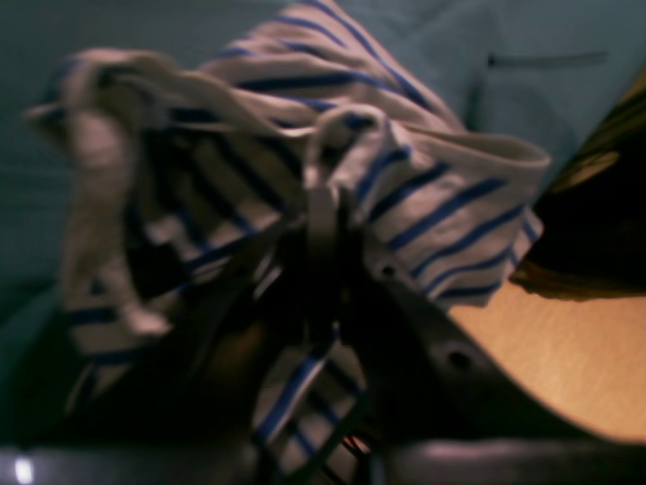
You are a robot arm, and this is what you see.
Relative to the camera, the point at (556, 80) sits at a depth of 12.7 in.
The depth gap between the point at (50, 184) and the farther point at (519, 25) is 4.9 in.
The camera's distance to the point at (114, 31) comes out to 9.5 in.
Looking through the camera, the point at (511, 216) is about 6.5 in away.
From the viewpoint of this photo, the point at (20, 246) is 7.7 in away.
distance from the point at (519, 25) to the point at (556, 80) is roughly 2.4 in
The range from the camera to the point at (432, 243) is 6.5 in.
Going straight from the point at (114, 31) to the point at (50, 184) covers 4.5 in.
